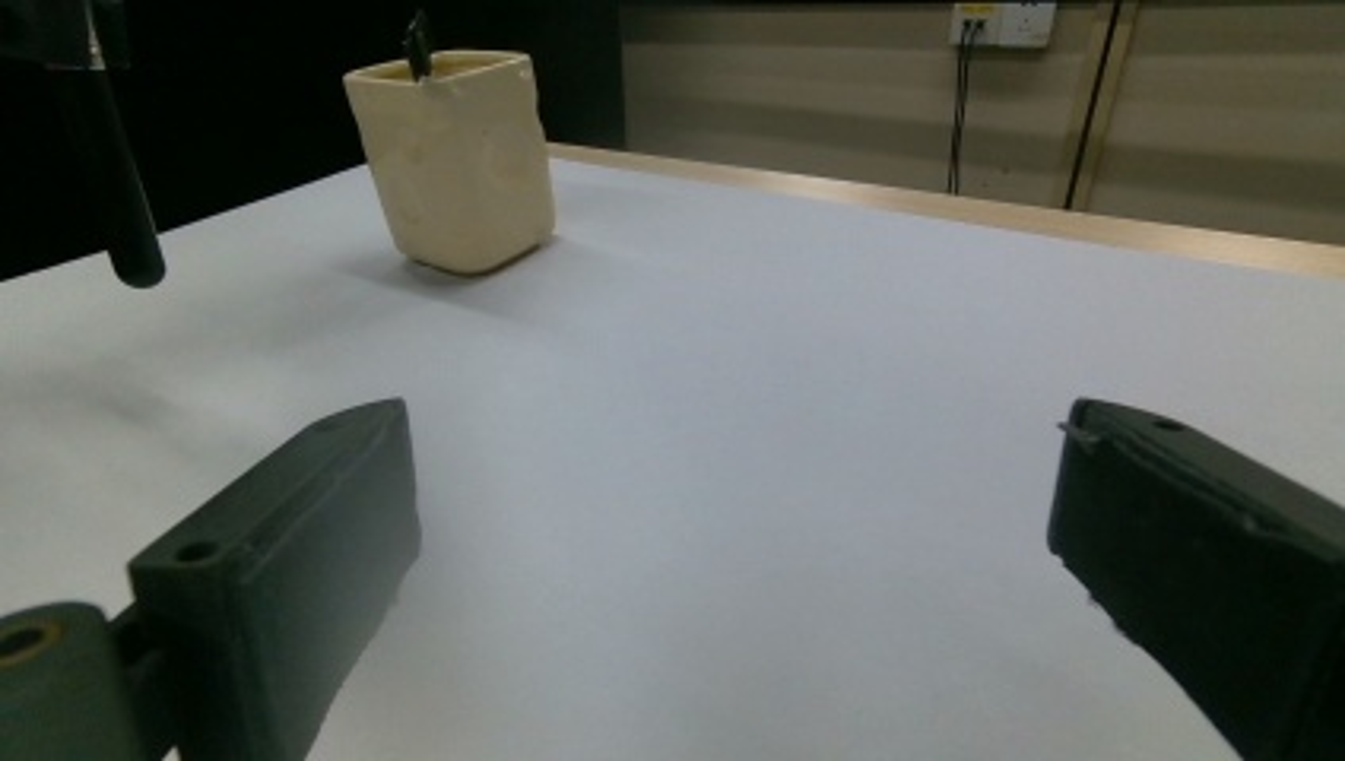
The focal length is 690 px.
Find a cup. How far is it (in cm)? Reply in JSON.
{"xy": [452, 125], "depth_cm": 34.8}
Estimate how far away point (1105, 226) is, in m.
0.439
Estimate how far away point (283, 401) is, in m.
0.304
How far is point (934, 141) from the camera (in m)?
1.411
